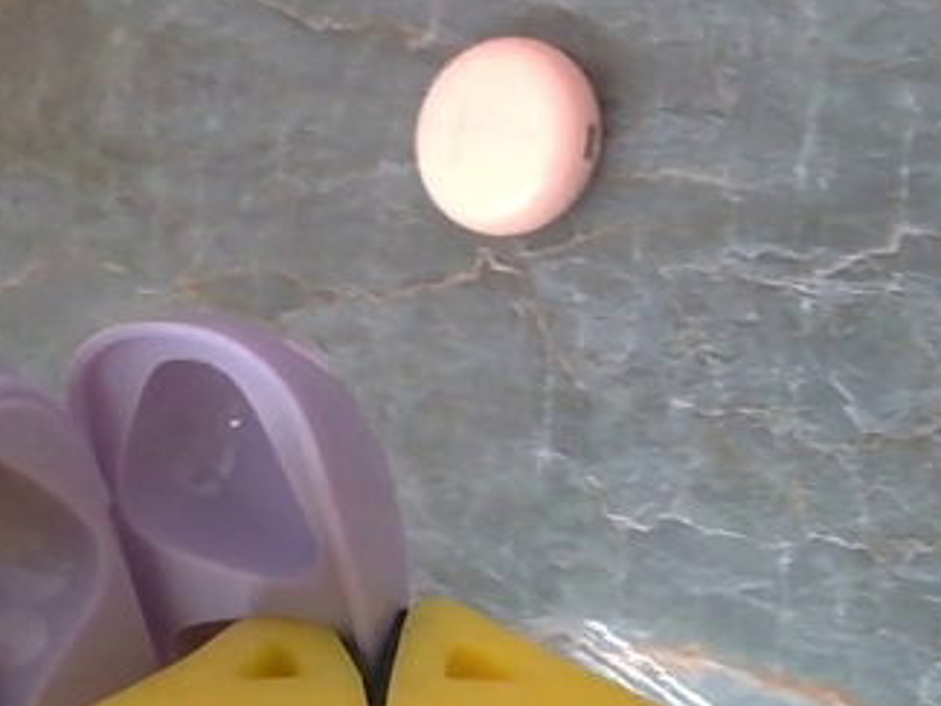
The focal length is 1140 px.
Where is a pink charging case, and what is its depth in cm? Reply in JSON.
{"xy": [506, 135], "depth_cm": 27.4}
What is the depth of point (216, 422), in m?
0.083
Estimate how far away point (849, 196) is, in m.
0.238
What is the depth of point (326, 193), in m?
0.342
